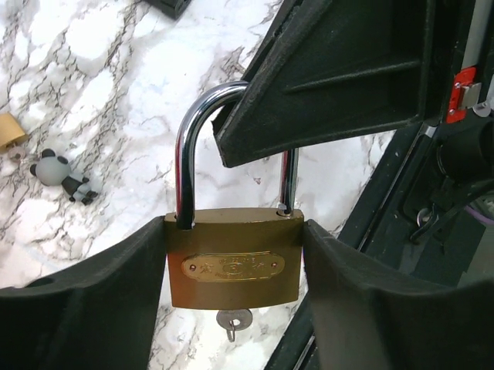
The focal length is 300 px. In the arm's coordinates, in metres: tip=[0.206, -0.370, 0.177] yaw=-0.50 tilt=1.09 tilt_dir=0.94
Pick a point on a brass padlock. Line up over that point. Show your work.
Brass padlock: at (234, 257)
Spot straight below the gripper: (236, 226)
Offset right in the picture ≈ -0.002 m
Offset up in the picture ≈ -0.015 m
Picture right, in the arm's axes = (cos(yaw), sin(yaw)) = (cos(-0.50), sin(-0.50)) = (0.878, -0.479)
Picture up, in the arm's axes = (-sin(yaw), cos(yaw)) = (0.479, 0.878)
Move = offset right × picture right + offset up × picture up = -0.002 × (0.878, -0.479) + (-0.015) × (0.479, 0.878) = (-0.009, -0.012) m
Goal = tip + move = (0.206, -0.370) + (-0.009, -0.012) = (0.197, -0.382) m
Length of the move = √((-0.009)² + (-0.012)²) = 0.015 m
Lined up before moving (within 0.02 m)? 0.015 < 0.02, so yes
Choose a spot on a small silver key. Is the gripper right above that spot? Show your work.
Small silver key: at (227, 317)
Spot straight below the gripper: (236, 226)
Offset right in the picture ≈ 0.001 m
Offset up in the picture ≈ -0.051 m
Picture right, in the arm's axes = (cos(yaw), sin(yaw)) = (cos(-0.50), sin(-0.50)) = (0.878, -0.479)
Picture up, in the arm's axes = (-sin(yaw), cos(yaw)) = (0.479, 0.878)
Move = offset right × picture right + offset up × picture up = 0.001 × (0.878, -0.479) + (-0.051) × (0.479, 0.878) = (-0.024, -0.045) m
Goal = tip + move = (0.206, -0.370) + (-0.024, -0.045) = (0.182, -0.415) m
Length of the move = √((-0.024)² + (-0.045)²) = 0.051 m
Lined up (within 0.02 m)? 0.051 ≥ 0.02, so no
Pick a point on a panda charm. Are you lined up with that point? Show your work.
Panda charm: at (52, 169)
Spot straight below the gripper: (236, 226)
Offset right in the picture ≈ -0.137 m
Offset up in the picture ≈ 0.056 m
Picture right, in the arm's axes = (cos(yaw), sin(yaw)) = (cos(-0.50), sin(-0.50)) = (0.878, -0.479)
Picture up, in the arm's axes = (-sin(yaw), cos(yaw)) = (0.479, 0.878)
Move = offset right × picture right + offset up × picture up = -0.137 × (0.878, -0.479) + 0.056 × (0.479, 0.878) = (-0.093, 0.115) m
Goal = tip + move = (0.206, -0.370) + (-0.093, 0.115) = (0.113, -0.255) m
Length of the move = √((-0.093)² + 0.115²) = 0.148 m
Lined up (within 0.02 m)? 0.148 ≥ 0.02, so no
